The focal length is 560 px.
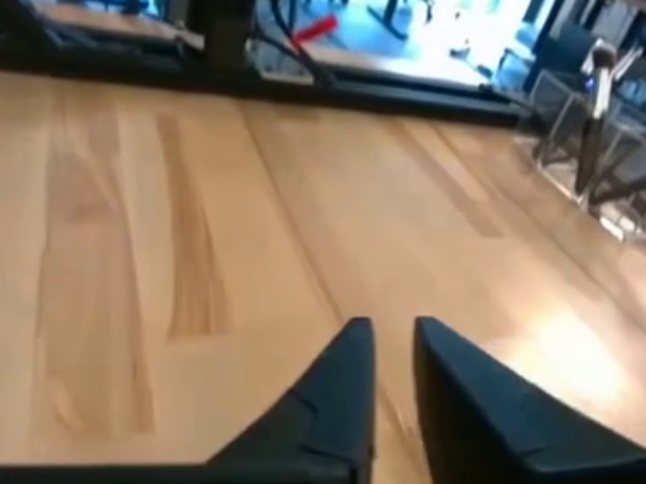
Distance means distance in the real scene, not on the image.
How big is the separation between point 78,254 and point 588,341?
294mm

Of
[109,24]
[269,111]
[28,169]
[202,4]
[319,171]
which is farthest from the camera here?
[109,24]

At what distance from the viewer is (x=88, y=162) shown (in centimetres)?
35.7

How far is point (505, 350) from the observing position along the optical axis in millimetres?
307

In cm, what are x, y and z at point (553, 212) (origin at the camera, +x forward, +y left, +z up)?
(46.8, -19.7, 2.5)

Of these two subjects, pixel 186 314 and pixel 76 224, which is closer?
pixel 186 314

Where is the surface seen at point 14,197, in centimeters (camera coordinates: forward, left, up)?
(31.1, 16.7, 2.4)

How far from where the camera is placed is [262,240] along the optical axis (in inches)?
13.25

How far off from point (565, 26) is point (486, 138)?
346.2 cm

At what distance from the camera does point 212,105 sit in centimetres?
47.1

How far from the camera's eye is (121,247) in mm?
300

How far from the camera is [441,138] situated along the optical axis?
54.5 centimetres

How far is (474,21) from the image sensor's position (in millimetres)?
4577

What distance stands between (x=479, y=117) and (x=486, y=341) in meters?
0.352

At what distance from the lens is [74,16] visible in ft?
1.785

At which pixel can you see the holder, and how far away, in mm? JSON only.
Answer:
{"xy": [607, 138], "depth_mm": 483}

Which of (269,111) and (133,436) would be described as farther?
(269,111)

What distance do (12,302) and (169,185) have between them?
130mm
